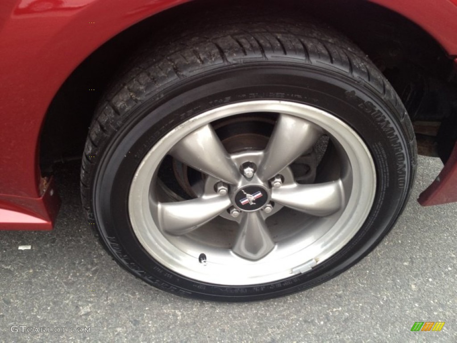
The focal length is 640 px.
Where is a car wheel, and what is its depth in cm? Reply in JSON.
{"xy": [248, 161], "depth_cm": 120.0}
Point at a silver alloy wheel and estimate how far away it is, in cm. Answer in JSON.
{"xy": [256, 230], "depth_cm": 128.9}
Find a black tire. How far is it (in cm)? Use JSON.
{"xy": [234, 80], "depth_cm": 103.0}
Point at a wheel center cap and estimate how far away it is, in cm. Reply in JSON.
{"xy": [251, 198], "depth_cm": 121.9}
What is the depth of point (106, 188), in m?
1.103
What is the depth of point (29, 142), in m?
1.057
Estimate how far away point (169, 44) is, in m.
1.066
